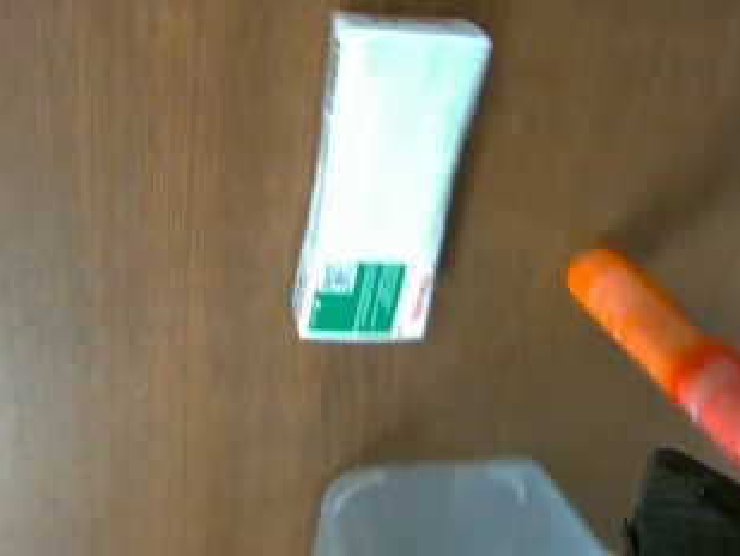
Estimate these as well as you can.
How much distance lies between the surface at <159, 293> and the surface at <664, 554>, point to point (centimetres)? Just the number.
24.3
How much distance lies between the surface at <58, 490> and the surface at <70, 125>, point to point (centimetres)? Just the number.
17.2
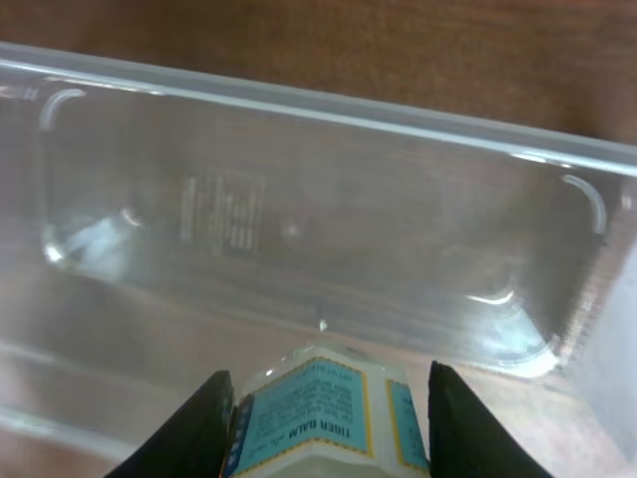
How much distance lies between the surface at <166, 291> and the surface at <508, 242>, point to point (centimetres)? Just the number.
19.0
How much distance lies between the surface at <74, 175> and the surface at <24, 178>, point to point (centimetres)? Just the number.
3.4
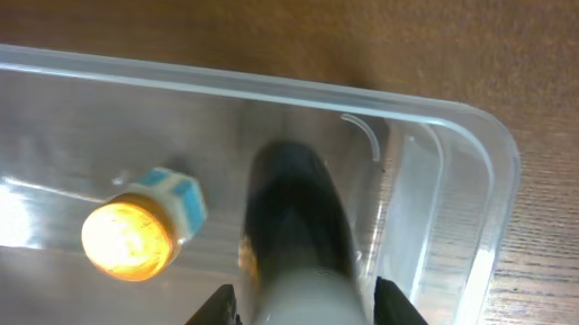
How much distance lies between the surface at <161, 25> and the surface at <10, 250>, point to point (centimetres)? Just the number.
17.4
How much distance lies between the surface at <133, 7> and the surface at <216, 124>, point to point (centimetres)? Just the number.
7.3
